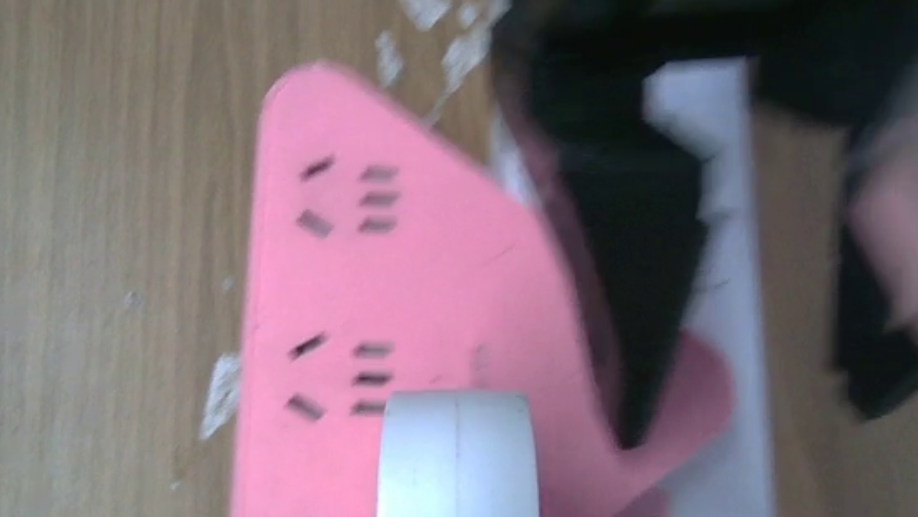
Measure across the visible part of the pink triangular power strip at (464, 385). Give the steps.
Actual size ~ 11.3 cm
Endpoints: (242, 371), (733, 404)
Size in pixels = sqrt((733 - 242)**2 + (404 - 371)**2) = 492 px
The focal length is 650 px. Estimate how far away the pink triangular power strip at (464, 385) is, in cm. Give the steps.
Depth = focal length * actual size / size in pixels = 650 * 11.3 / 492 = 14.9 cm
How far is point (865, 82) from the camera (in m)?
0.081
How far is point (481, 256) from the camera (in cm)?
15.3
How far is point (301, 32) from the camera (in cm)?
22.2
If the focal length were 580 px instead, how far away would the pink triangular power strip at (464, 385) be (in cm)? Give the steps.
Depth = focal length * actual size / size in pixels = 580 * 11.3 / 492 = 13.3 cm
